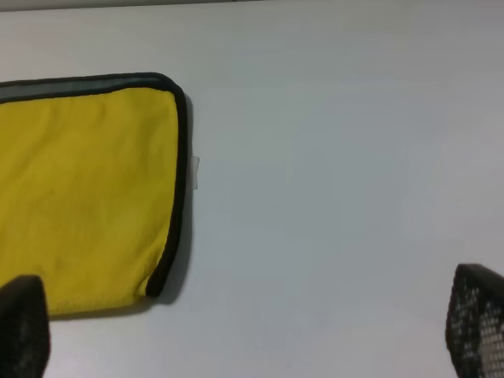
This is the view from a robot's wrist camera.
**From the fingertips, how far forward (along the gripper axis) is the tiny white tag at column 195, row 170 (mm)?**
That'd be 352 millimetres.

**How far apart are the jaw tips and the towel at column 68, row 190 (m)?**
Something like 0.377 metres.

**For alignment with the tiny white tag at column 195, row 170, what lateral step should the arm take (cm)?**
Approximately 2.7 centimetres left.

